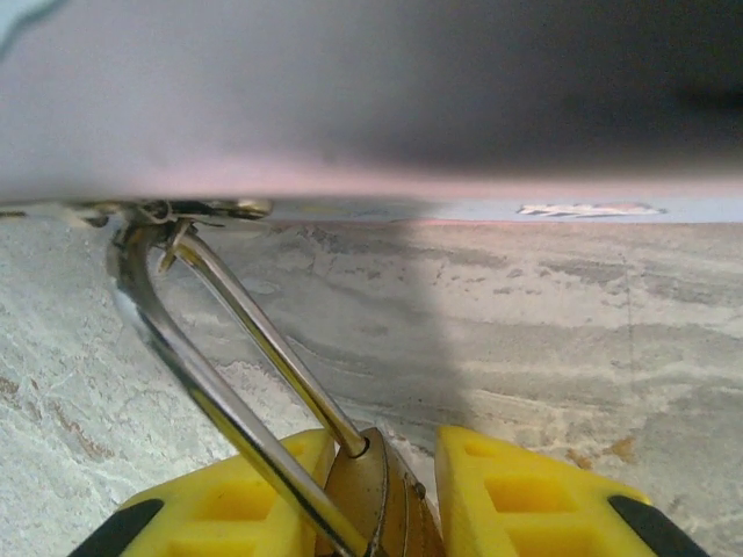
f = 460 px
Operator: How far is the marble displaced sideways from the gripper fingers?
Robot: 3.9 cm to the right.
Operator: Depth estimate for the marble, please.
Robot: 8.6 cm.
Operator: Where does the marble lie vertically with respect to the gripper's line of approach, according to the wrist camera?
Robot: 2.3 cm up.
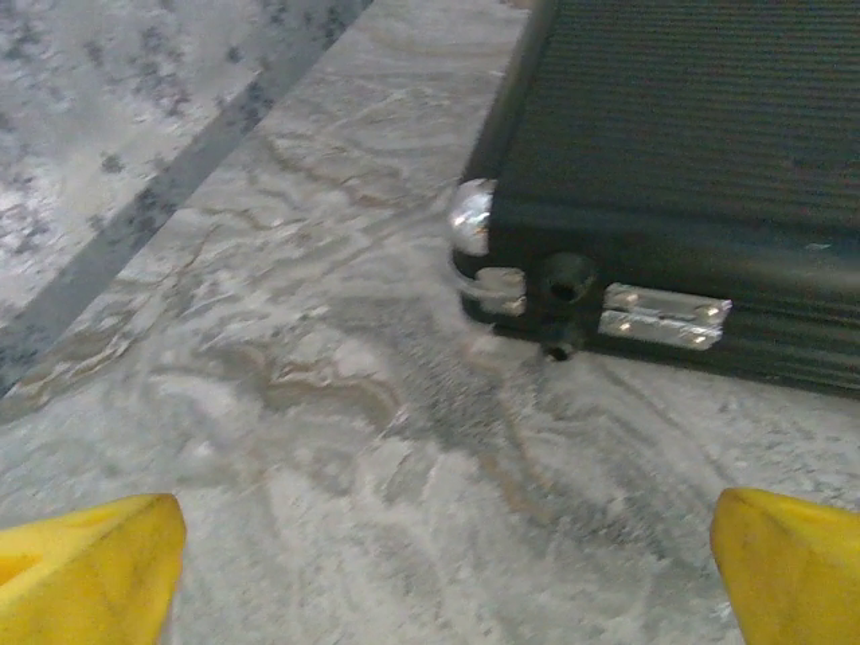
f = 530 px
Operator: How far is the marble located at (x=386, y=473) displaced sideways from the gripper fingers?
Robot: 1.6 cm to the left.
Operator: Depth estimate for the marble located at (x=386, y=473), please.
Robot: 17.2 cm.
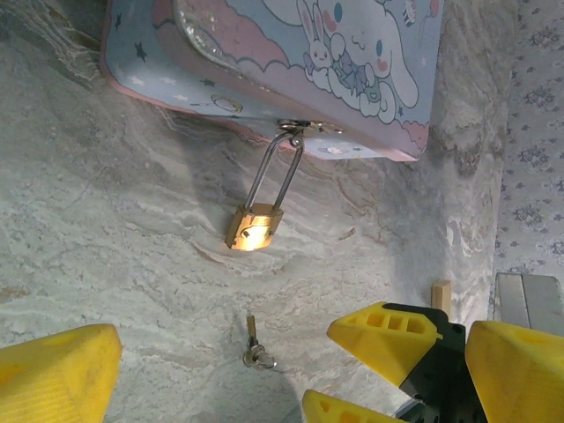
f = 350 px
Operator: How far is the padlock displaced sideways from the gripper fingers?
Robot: 1.7 cm to the left.
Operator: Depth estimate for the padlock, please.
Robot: 19.7 cm.
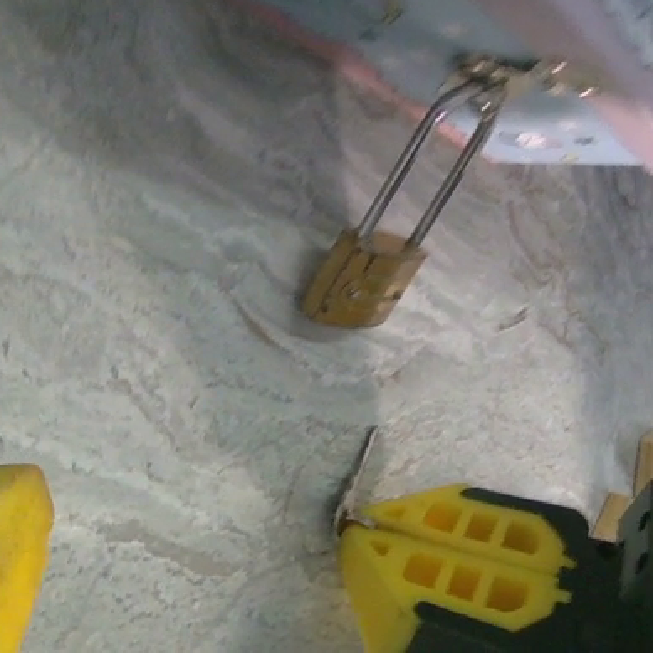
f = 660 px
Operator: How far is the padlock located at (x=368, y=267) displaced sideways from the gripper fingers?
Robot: 0.6 cm to the right.
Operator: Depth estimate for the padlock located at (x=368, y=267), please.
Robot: 17.5 cm.
